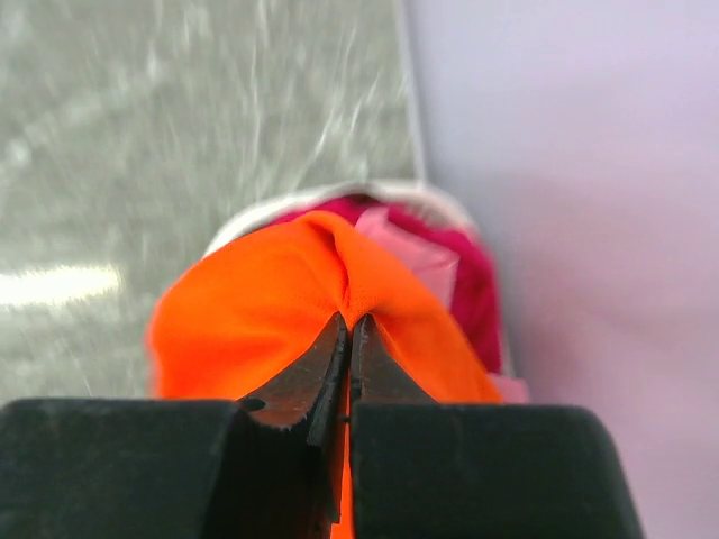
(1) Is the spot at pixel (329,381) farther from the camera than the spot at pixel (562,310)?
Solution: no
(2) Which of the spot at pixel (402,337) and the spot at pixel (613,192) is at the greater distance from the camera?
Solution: the spot at pixel (613,192)
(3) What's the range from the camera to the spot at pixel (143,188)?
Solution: 40.5 cm
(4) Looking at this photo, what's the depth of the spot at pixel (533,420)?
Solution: 3.3 cm
